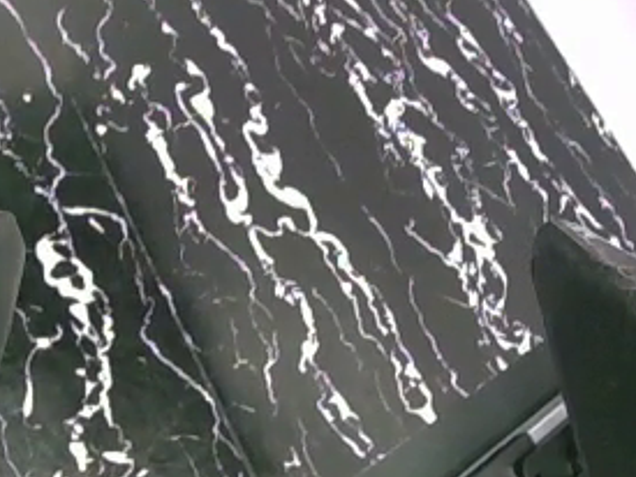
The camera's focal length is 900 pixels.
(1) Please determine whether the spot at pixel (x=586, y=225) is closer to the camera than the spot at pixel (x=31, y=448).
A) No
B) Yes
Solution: A)
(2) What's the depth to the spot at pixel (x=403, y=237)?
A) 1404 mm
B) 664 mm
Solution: B)
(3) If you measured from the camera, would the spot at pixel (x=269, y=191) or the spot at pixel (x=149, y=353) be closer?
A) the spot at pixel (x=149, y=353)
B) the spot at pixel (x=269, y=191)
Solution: A)
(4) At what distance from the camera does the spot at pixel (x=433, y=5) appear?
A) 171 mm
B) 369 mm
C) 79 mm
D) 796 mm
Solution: D)
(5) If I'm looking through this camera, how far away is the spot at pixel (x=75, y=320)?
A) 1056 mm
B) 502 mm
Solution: B)
